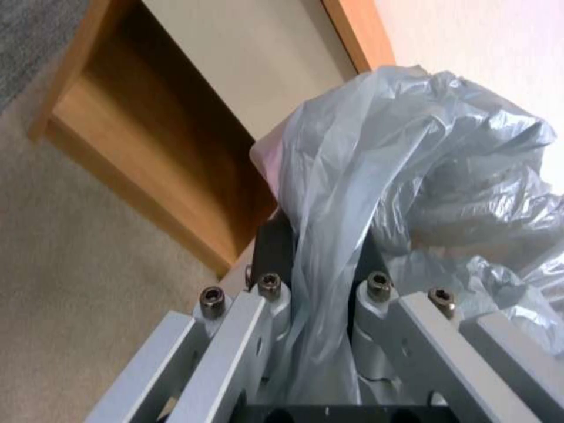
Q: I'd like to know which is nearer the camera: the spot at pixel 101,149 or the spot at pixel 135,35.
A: spot at pixel 101,149
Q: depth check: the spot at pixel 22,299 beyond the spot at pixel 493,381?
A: Yes.
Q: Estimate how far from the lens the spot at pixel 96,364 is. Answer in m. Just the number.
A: 0.402
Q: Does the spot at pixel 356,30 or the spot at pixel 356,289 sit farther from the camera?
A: spot at pixel 356,30
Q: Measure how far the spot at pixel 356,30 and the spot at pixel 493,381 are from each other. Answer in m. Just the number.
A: 0.275
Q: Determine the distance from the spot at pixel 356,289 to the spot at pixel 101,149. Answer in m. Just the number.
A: 0.453
